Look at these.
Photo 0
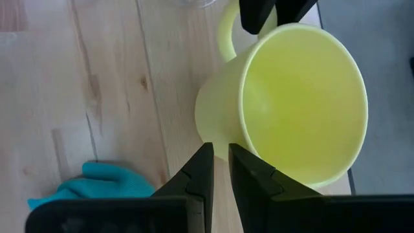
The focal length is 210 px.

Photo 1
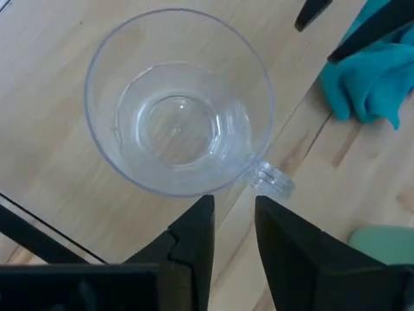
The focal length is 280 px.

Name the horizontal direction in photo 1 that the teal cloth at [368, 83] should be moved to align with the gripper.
Left
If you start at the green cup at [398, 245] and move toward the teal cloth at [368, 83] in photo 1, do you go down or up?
Up
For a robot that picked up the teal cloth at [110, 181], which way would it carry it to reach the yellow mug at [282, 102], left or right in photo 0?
Right
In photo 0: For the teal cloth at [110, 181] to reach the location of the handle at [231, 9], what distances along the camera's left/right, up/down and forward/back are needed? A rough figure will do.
Right: 0.13 meters, up: 0.14 meters, back: 0.13 meters
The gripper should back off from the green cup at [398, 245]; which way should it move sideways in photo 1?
Left
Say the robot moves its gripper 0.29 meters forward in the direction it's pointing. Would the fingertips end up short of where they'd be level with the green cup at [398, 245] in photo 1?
No
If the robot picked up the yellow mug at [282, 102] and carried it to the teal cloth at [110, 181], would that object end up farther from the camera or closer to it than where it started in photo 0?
Farther
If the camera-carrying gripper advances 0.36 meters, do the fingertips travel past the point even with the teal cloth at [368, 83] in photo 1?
Yes
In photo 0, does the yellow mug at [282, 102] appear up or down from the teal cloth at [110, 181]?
Up
